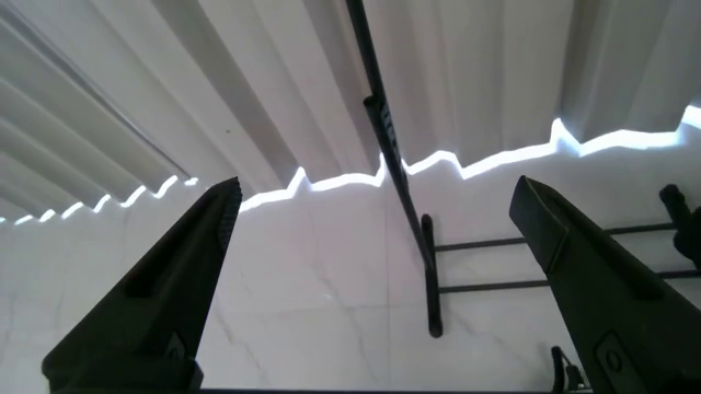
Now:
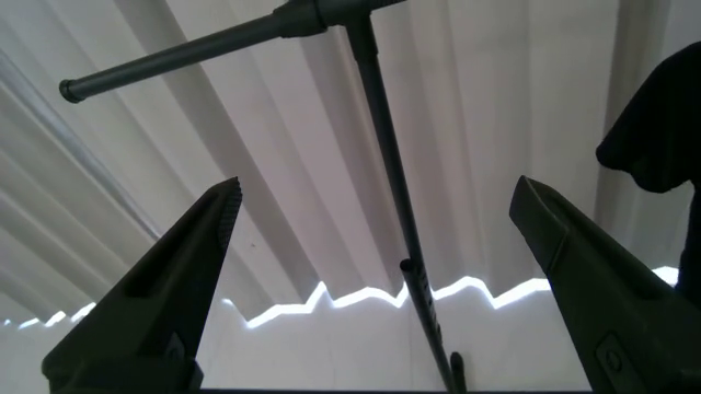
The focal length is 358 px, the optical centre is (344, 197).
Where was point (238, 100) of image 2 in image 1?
out of view
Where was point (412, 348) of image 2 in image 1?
[388, 219]
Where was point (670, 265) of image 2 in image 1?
[629, 128]
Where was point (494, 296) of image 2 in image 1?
[463, 166]
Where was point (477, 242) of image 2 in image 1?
[447, 115]
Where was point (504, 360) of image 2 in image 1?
[469, 222]
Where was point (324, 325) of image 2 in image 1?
[305, 208]
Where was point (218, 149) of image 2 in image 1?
[179, 23]
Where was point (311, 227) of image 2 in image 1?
[285, 109]
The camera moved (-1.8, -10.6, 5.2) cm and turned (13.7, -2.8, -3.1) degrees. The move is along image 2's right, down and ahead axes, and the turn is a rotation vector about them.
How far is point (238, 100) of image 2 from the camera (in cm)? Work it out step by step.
In image 1: out of view, so can't triangulate
Depth by eye ≈ 85.0 cm
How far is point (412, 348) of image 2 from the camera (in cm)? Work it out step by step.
In image 1: (388, 219)
Lens distortion: small
Corrected for the turn = (388, 219) rotated by (-13.7, 2.8, 3.1) degrees = (405, 311)
Disparity in y = 311 - 348 = -37 px
Pixels from centre = 311 - 197 = 114 px
Depth = (focal length × move down - pixels from centre × move ahead) / disparity = (358 × (-10.6) - 114 × 5.2) / (-37) = (-3794.8 - 592.8) / (-37) = -4387.6 / (-37) = 118.6 cm
